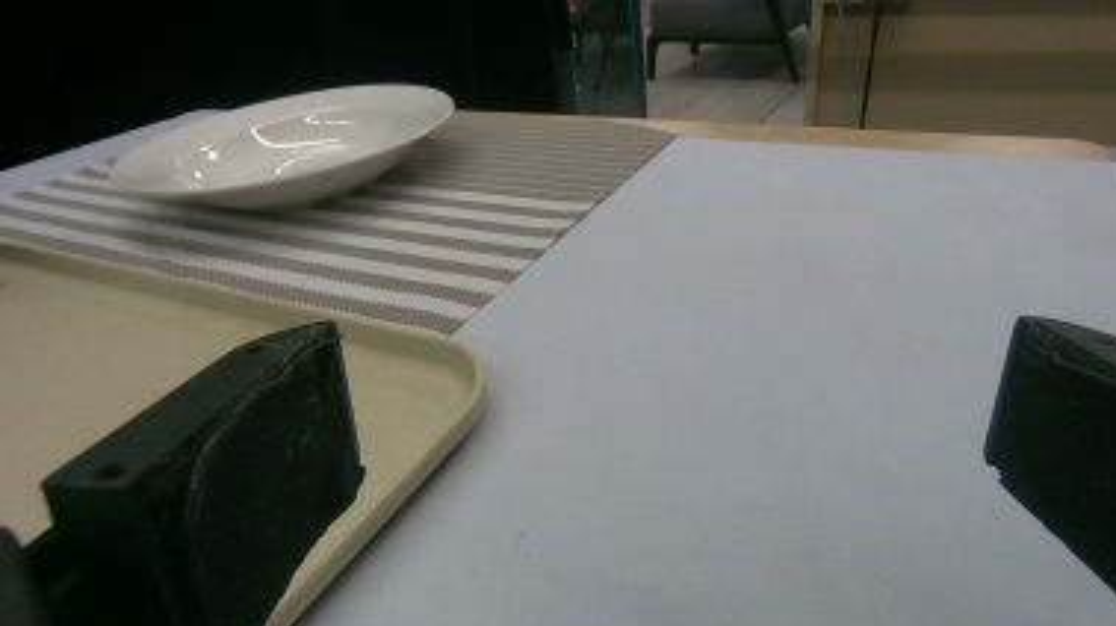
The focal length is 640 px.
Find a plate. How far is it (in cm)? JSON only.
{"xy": [284, 155], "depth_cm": 47.2}
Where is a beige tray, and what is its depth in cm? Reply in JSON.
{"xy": [110, 332], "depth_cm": 29.1}
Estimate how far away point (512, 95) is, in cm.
151.9
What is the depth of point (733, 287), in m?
0.281
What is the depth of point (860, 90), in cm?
137.4
